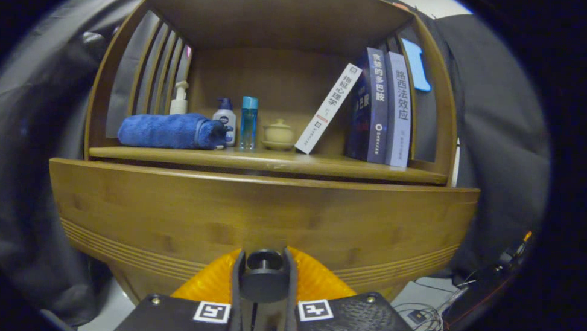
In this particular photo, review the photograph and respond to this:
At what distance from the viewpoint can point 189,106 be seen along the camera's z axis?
0.502m

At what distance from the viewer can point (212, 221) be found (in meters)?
0.130

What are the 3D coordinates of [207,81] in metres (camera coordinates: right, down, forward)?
(-0.243, -0.291, 0.499)

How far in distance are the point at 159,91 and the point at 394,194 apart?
1.597 feet

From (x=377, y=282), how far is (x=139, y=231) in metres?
0.247

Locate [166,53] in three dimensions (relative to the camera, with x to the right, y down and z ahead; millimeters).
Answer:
(-290, -324, 331)

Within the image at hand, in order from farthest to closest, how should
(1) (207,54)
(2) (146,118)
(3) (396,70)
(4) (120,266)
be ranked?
(1) (207,54), (3) (396,70), (2) (146,118), (4) (120,266)

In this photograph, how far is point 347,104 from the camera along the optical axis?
0.521 meters

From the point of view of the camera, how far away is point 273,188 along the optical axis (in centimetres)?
13.5

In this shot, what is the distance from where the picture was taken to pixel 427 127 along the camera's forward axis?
672mm

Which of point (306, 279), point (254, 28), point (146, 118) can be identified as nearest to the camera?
point (306, 279)

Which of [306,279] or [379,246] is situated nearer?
[306,279]

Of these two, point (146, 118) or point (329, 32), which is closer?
point (146, 118)

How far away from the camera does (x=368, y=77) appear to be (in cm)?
33.0

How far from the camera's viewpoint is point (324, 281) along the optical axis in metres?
0.091

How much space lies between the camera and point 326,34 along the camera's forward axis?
0.409 metres

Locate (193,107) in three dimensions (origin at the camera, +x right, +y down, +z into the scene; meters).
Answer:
(-0.284, -0.202, 0.504)

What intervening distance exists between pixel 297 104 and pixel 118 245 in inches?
21.07

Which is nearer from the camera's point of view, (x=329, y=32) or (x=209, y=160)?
(x=209, y=160)

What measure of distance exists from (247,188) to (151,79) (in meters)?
0.382

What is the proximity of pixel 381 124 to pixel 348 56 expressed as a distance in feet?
1.195

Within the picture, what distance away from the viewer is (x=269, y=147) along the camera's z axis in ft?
1.498

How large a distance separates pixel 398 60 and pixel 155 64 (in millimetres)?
494
